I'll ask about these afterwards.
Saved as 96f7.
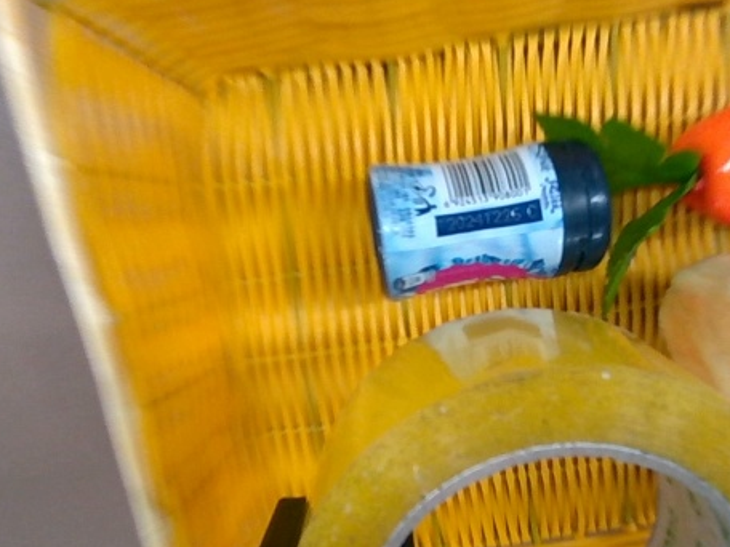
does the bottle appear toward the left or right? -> right
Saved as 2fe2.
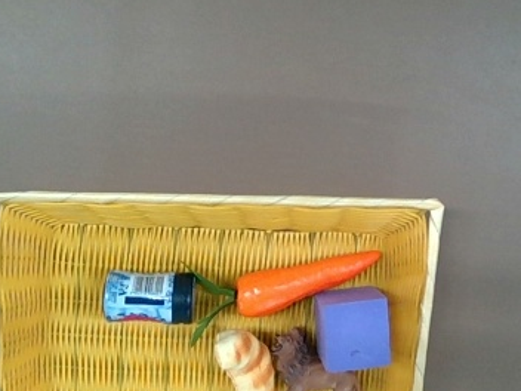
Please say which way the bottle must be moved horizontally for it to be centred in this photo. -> right
